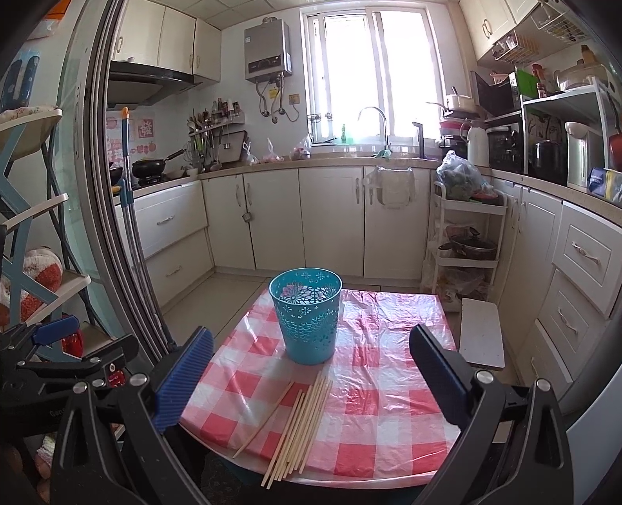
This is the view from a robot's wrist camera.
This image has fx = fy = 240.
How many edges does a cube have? Twelve edges
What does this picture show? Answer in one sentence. It shows a kitchen with white cabinets and, in the foreground, a checked table holding a blue-green container and some wooden sticks between two black grippers.
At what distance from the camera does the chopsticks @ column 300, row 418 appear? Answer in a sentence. The chopsticks @ column 300, row 418 sits about 0.32 m away.
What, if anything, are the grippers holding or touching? The grippers are open and don't appear to be holding anything.
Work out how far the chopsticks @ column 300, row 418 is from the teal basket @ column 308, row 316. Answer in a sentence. My estimate is 0.17 m.
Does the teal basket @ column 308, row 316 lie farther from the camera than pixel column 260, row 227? no
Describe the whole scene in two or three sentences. A small table with a red and white checked cover stands in front of a kitchen, with a perforated container and a bunch of thin wooden sticks on it. Behind it are white cabinets, a counter running along the walls and a bright window above the sink. Black gripper jaws reach in from the left and right sides.
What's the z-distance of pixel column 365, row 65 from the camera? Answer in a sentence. Pixel column 365, row 65 sits about 1.44 m away.
